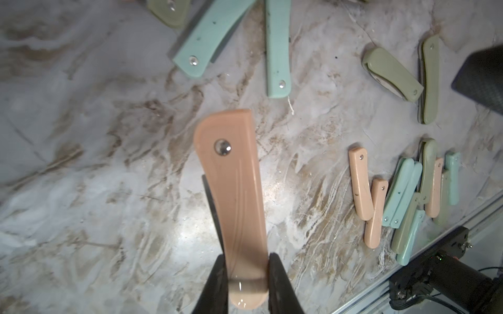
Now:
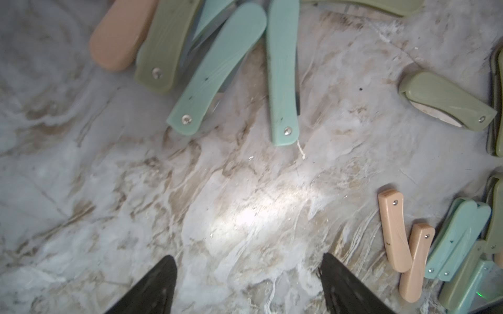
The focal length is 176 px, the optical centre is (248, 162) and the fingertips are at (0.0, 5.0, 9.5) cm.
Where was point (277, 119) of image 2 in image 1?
[274, 71]
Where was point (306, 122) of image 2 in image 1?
[295, 81]
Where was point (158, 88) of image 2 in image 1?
[170, 20]
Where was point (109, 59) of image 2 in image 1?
out of view
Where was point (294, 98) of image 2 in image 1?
[288, 55]
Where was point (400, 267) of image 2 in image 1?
[365, 216]
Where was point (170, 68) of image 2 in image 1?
[184, 3]
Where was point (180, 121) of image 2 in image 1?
[187, 61]
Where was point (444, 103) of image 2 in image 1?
[392, 76]
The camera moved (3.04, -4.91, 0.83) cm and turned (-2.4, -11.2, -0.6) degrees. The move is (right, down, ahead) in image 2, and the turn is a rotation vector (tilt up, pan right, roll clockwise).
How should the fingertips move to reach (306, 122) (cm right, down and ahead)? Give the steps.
Match in image 1: (295, 81)
Lens distortion: small
With the camera's turn undone = (295, 81) rotated by (2.4, 11.2, 0.6) degrees = (337, 66)
Parallax in y = 66 − 122 = -56 px
Pixels from centre = 66 − 162 = -96 px
Depth = (focal length × move down − pixels from centre × move ahead) / parallax = (176 × (-4.91) − (-96) × 0.83) / (-56) = (-864.16 − (-79.68)) / (-56) = -784.48 / (-56) = 14.0 cm
Right of the camera ≈ 4.6 cm
Down from the camera ≈ -3.0 cm
From the fingertips = (right, down, depth) − fingertips = (4.6, -3.0, 14.0) − (0.0, 5.0, 9.5) = (4.6, -8.0, 4.5) cm
If I closed now, would that point be between the fingertips? no
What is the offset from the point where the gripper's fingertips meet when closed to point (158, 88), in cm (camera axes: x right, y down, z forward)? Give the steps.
Match in image 1: (170, 20)
Lens distortion: small, but non-square pixels can throw off triangulation
Depth by eye ≈ 11.2 cm
Right of the camera ≈ -5.7 cm
Down from the camera ≈ -4.5 cm
From the fingertips = (right, down, depth) − fingertips = (-5.7, -4.5, 11.2) − (0.0, 5.0, 9.5) = (-5.7, -9.5, 1.7) cm
If I closed now, would that point be between the fingertips? no
